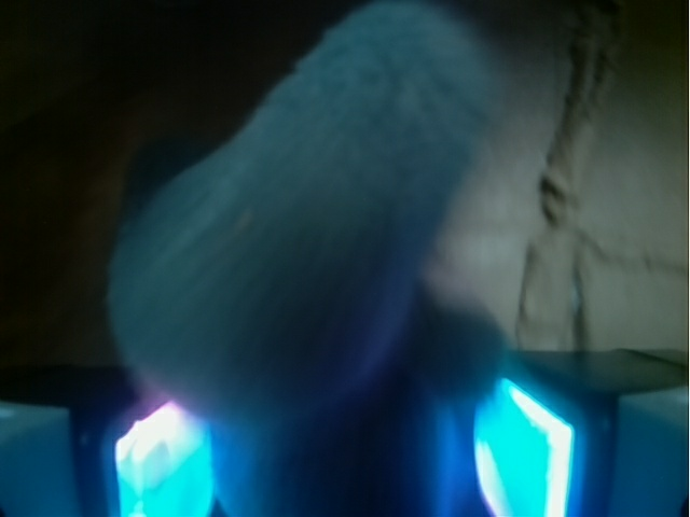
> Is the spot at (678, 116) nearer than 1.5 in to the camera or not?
Nope
